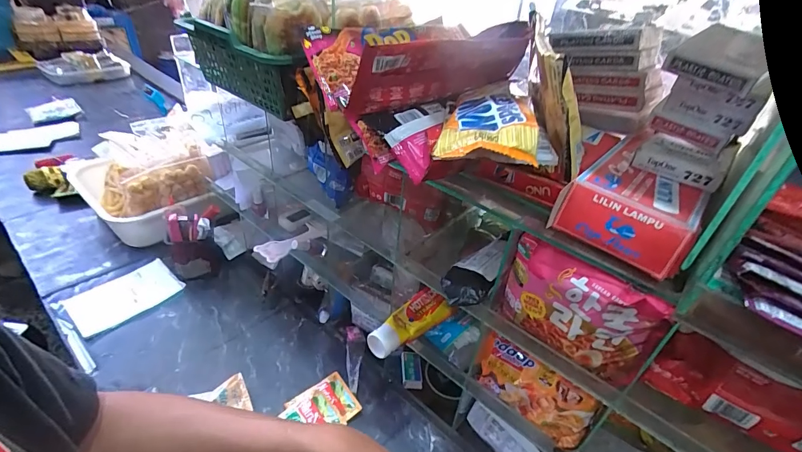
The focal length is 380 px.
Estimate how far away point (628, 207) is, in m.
0.293
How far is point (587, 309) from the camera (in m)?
0.324
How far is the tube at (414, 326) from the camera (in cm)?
50.7
